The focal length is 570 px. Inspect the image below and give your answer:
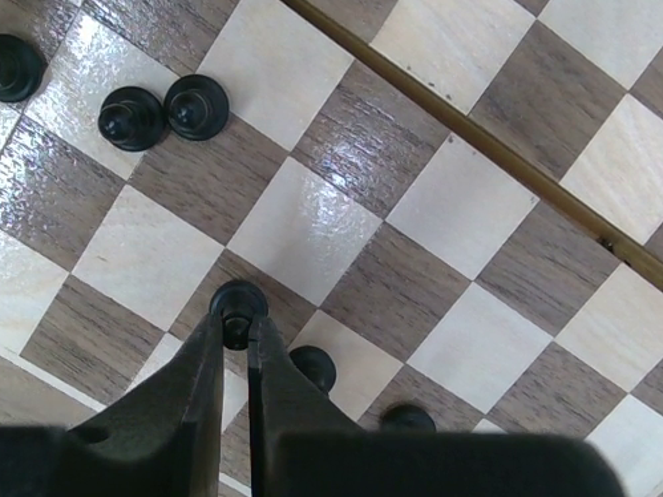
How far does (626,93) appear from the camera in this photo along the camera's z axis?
0.503 ft

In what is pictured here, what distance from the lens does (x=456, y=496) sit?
32mm

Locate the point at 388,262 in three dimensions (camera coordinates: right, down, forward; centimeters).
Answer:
(1.5, 0.4, 15.7)

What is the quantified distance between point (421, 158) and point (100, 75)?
0.083 m

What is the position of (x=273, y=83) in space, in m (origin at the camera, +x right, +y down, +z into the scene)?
(-0.015, -0.041, 0.141)

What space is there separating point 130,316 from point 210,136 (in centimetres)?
5.5

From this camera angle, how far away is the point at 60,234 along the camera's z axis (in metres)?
0.143

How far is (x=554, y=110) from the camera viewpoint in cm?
15.2

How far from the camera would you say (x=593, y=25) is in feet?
0.485

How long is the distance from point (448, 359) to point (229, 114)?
91 millimetres

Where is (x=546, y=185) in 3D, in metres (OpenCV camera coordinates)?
(0.056, -0.017, 0.158)

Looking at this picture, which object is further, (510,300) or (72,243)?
(510,300)

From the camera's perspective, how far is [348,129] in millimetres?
146

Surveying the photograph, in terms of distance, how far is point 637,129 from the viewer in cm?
15.6

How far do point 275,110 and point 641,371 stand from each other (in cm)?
12.9

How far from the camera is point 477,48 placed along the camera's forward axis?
14.5 centimetres

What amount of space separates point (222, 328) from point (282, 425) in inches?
2.41

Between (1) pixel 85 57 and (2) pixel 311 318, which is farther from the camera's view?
(2) pixel 311 318

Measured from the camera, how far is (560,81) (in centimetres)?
15.0

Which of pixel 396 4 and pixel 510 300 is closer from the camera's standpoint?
pixel 396 4
